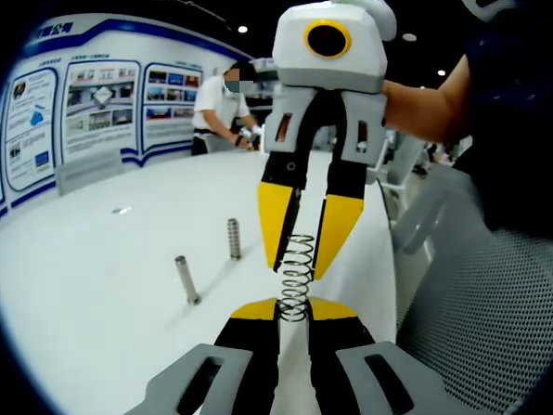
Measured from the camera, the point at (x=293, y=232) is 33 cm away.
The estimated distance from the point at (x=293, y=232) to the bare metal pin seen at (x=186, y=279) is 21 cm.
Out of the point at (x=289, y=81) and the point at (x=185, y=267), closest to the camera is the point at (x=289, y=81).
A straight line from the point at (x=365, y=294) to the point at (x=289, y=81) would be 23 cm long.
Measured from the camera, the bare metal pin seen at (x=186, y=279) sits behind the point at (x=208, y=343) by 3 cm.
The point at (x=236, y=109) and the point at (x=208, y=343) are 161 cm apart.
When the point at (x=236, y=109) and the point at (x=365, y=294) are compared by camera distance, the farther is the point at (x=236, y=109).
